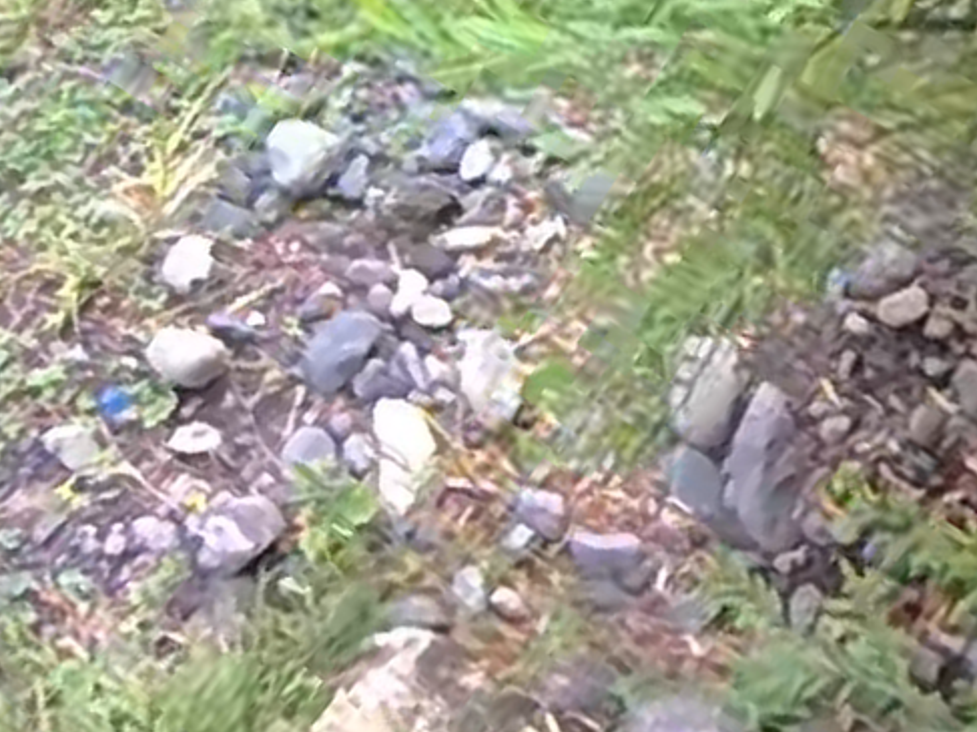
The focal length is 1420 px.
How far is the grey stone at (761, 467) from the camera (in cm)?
77.4
